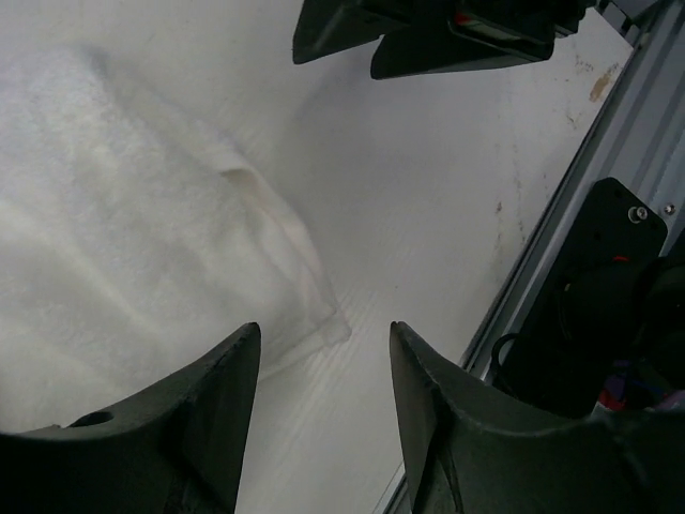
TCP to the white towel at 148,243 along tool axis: 7.4 centimetres
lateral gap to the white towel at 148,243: 9.8 centimetres left
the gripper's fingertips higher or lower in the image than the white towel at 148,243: lower
